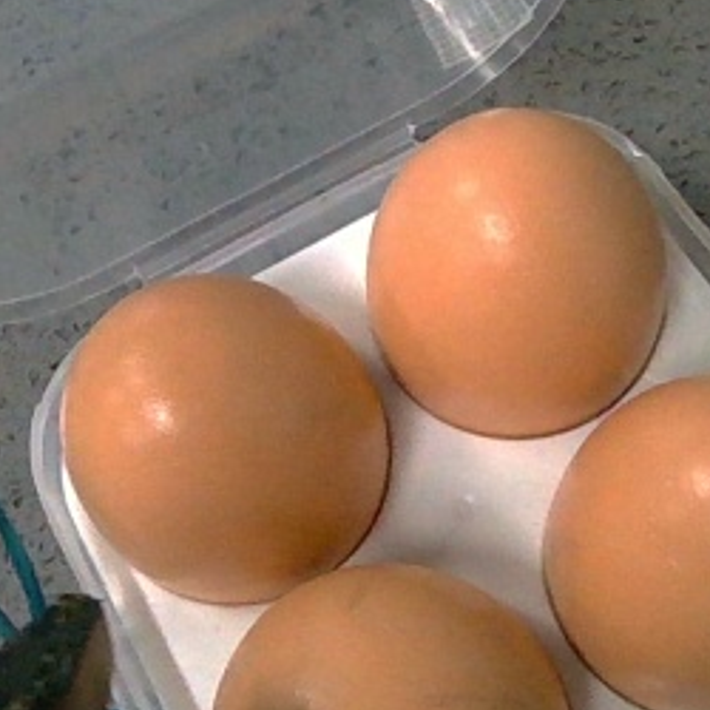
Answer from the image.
Camera distance of the egg located at (515, 251) in millimeters? A rough figure will do. Leave out the unit.
142

Set the gripper width for the egg located at (515, 251): how wide is it in millimeters? A rough figure will do. Leave out the unit.
39

